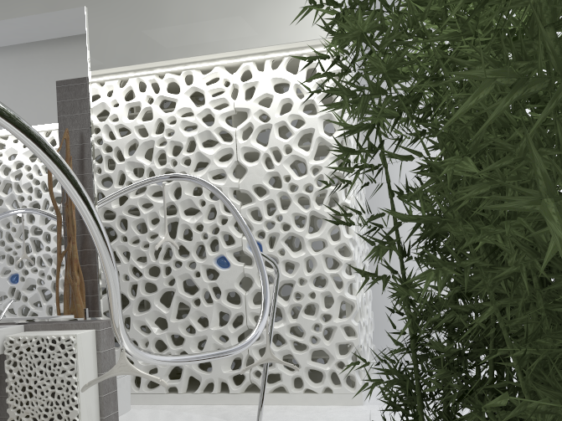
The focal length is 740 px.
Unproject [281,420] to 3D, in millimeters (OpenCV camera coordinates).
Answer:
(6, 1703, 5985)

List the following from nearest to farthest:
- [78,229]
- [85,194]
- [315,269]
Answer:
[85,194] < [78,229] < [315,269]

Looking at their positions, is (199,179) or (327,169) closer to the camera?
(199,179)

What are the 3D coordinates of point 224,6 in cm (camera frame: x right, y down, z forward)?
(-49, -176, 644)

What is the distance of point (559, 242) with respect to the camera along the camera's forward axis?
1.03 meters

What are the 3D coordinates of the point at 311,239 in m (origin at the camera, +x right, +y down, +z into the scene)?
(0.27, 0.26, 6.60)

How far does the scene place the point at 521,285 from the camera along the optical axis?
7.42ft

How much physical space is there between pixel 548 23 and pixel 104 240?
1890 millimetres

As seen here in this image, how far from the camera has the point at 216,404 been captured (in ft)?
22.1

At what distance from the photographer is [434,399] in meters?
3.81

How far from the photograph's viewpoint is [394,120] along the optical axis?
2.70 meters

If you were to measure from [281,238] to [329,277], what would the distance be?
21.5 inches

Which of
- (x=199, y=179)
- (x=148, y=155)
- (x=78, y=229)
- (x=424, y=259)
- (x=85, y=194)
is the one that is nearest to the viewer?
(x=85, y=194)

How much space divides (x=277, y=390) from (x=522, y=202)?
5.87m

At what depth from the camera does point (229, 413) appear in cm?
636

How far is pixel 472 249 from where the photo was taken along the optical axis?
5.75 ft

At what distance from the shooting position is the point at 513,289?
2.13 metres

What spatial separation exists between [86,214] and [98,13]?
4540 mm

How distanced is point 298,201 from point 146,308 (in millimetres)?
1831

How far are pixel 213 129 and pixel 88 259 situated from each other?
99.4 inches

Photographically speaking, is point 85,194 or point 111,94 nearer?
point 85,194

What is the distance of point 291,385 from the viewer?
6.59m

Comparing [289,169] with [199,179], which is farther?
[289,169]
